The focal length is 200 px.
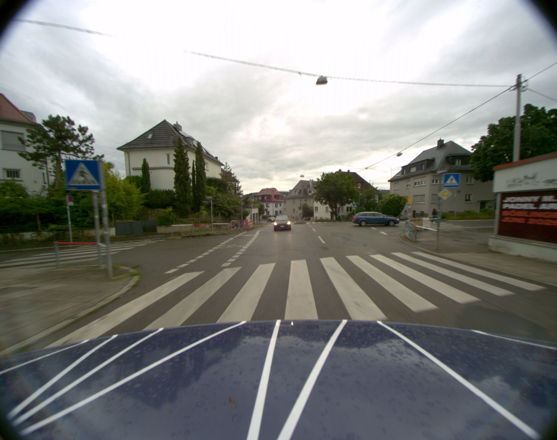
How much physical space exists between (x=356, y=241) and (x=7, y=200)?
20.6 meters

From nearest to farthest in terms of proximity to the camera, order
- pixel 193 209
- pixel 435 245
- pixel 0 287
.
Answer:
1. pixel 0 287
2. pixel 435 245
3. pixel 193 209

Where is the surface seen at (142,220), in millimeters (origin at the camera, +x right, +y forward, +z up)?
(-11361, 16188, 142)

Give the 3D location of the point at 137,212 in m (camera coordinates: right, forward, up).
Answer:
(-12.97, 17.90, 0.90)

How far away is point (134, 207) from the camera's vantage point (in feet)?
53.1

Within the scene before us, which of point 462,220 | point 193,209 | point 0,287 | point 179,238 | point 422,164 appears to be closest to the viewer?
point 0,287

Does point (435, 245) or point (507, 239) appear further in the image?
point (435, 245)

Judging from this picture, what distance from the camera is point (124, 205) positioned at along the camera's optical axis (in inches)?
601

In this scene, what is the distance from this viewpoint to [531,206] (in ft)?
22.7

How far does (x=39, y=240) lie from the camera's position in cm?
1299

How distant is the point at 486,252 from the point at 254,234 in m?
13.8

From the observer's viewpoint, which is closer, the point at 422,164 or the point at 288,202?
the point at 422,164

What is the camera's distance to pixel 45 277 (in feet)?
20.4

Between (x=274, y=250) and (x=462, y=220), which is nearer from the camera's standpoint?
(x=274, y=250)

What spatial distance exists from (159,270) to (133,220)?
12883 mm

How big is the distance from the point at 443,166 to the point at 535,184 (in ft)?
103

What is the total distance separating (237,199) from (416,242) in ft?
56.6

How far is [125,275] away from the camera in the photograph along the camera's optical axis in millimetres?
6202

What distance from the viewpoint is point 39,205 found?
12405 mm

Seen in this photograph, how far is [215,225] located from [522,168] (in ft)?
58.7

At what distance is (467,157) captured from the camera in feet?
105

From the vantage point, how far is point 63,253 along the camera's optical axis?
10.9 meters

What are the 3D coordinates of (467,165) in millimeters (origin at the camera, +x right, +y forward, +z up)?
(30386, 31634, 9132)
